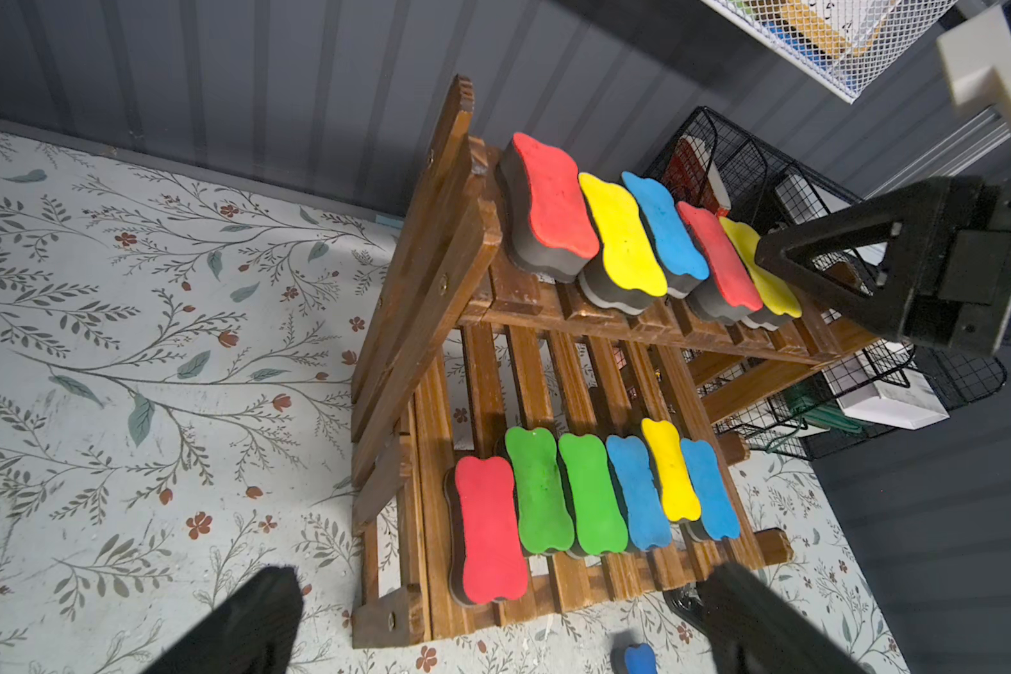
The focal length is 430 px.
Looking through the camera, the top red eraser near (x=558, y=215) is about 7 inches away.
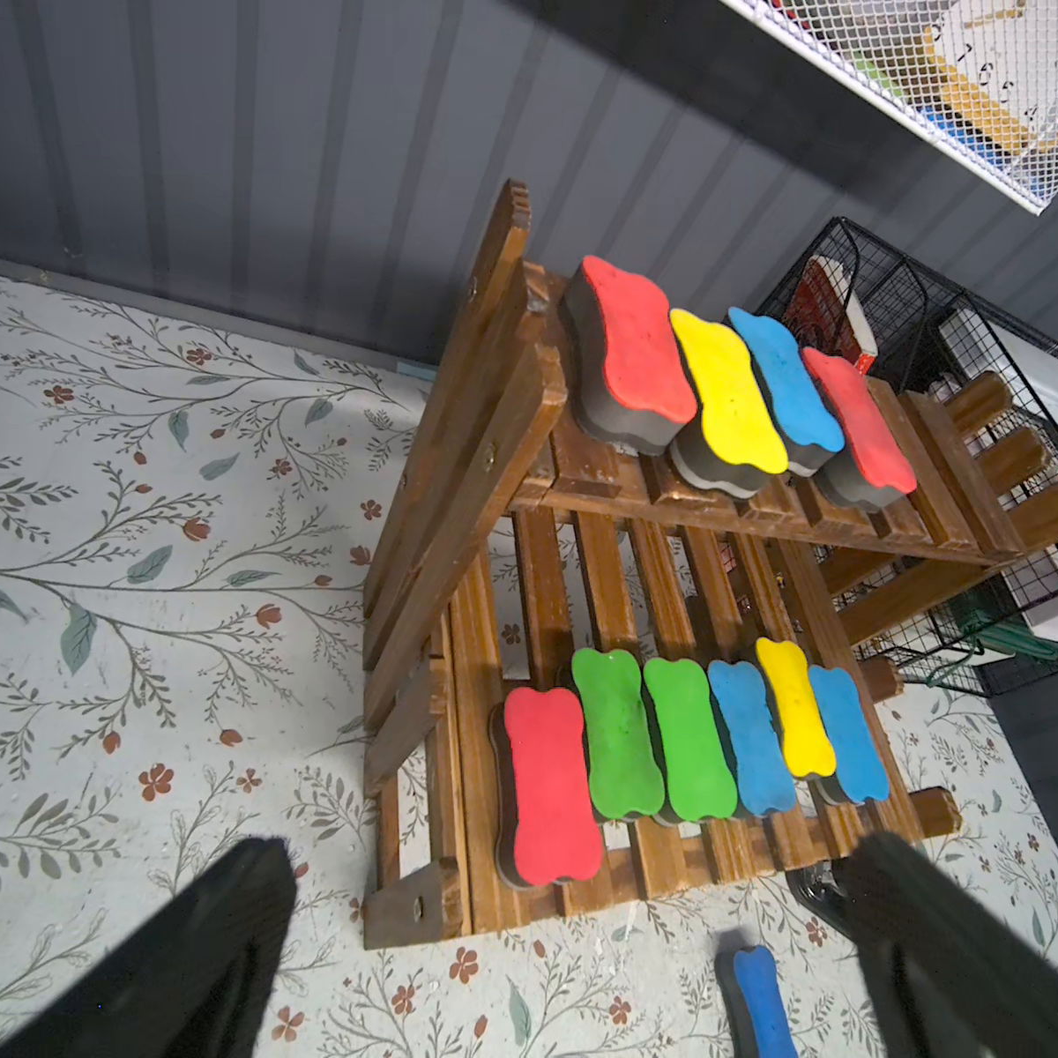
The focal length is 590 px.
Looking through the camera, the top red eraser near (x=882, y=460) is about 9 inches away.
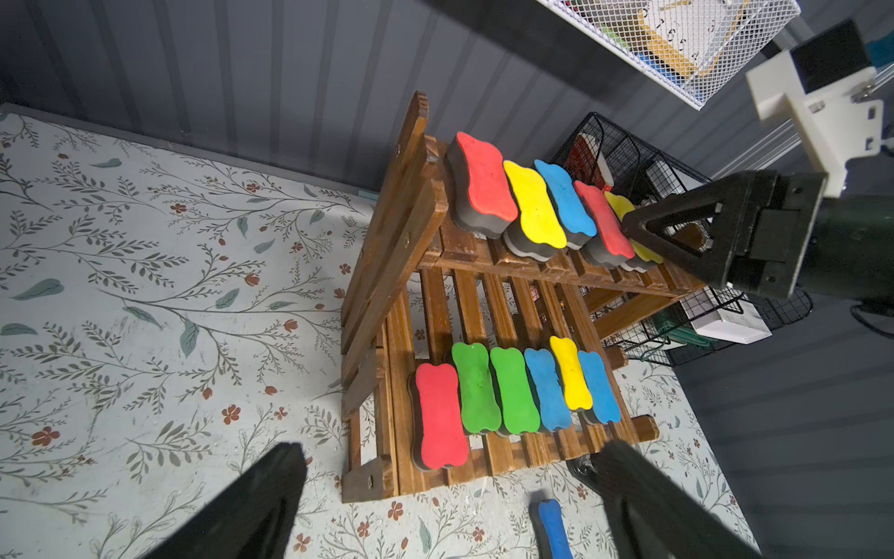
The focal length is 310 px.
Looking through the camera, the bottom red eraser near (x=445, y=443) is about 9 inches away.
